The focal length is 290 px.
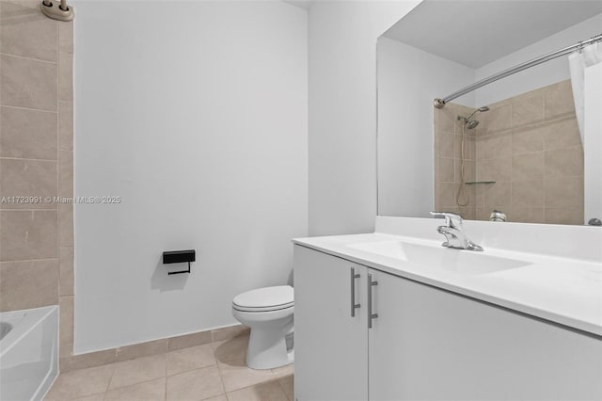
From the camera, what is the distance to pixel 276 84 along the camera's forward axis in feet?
7.35

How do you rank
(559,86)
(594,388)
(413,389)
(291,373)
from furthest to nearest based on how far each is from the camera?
(291,373), (559,86), (413,389), (594,388)

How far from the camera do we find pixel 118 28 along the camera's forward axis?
1.75 metres

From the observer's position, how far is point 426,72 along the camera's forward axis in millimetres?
1359

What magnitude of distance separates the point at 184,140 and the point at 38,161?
78 cm

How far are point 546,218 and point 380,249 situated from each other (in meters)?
0.56

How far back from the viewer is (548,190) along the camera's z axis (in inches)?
36.1

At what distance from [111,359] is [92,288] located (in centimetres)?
45

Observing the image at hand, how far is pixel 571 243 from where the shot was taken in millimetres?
850

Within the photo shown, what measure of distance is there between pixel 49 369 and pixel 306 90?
2430 millimetres

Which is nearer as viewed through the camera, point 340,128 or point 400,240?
point 400,240

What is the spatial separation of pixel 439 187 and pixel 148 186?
1.70 meters

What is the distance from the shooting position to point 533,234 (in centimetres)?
94

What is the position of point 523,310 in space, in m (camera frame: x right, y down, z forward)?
(0.38, 0.19, 0.49)

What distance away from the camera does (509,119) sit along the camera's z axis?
3.39 feet

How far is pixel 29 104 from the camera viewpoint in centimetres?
157

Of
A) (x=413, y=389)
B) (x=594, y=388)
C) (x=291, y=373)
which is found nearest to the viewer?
(x=594, y=388)

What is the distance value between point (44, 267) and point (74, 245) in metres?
0.18

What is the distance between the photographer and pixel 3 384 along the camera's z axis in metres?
1.13

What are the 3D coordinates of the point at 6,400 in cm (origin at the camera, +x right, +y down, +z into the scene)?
(-119, 81, 115)

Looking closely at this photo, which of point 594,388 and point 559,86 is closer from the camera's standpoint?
point 594,388

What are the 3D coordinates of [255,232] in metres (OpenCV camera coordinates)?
(-0.34, 0.24, 2.14)

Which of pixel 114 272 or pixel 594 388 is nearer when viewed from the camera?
pixel 594 388
